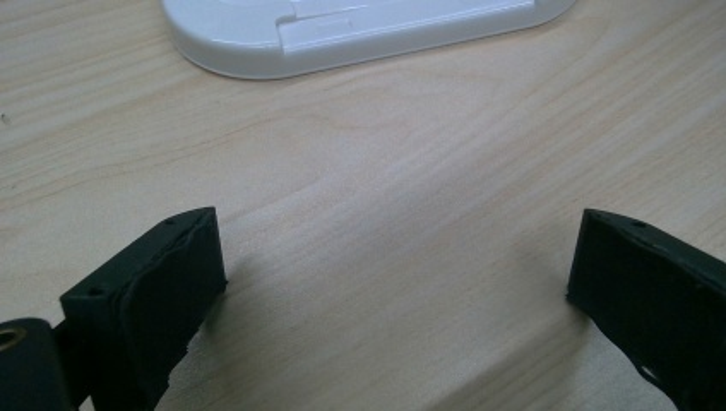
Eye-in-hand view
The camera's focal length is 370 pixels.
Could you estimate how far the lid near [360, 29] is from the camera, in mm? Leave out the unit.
129
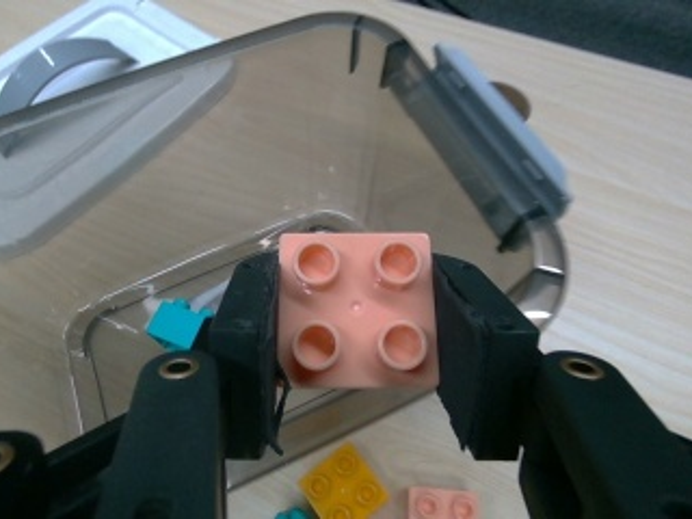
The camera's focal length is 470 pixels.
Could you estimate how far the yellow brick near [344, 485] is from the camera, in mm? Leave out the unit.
221
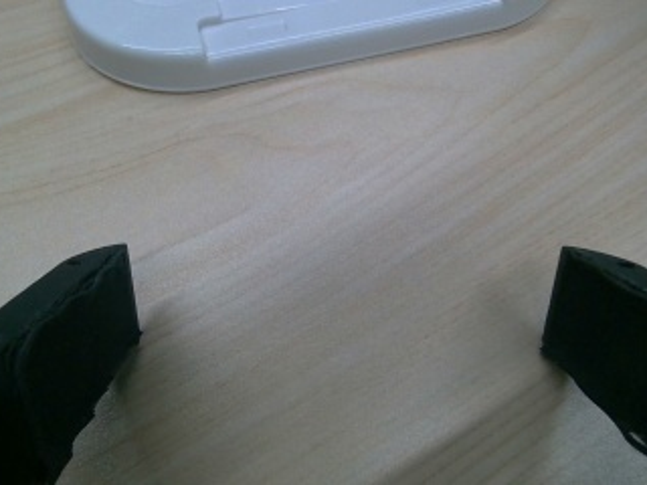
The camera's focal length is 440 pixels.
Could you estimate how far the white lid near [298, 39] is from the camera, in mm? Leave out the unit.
128
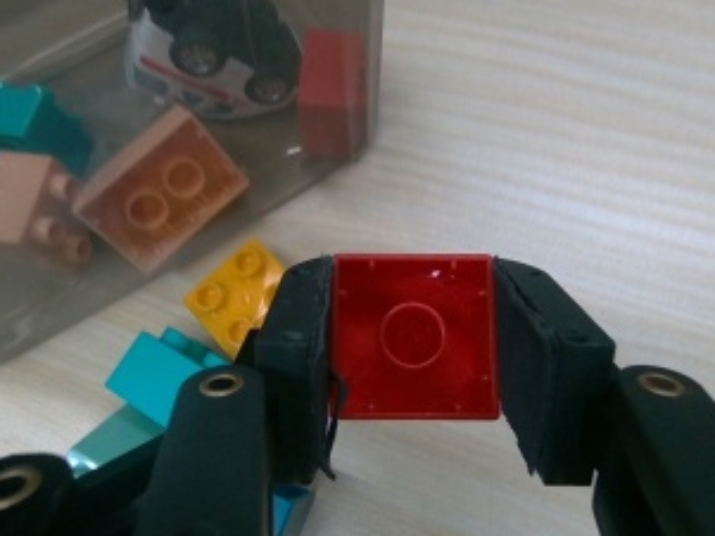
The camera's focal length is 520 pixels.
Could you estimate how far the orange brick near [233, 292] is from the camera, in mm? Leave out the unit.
168
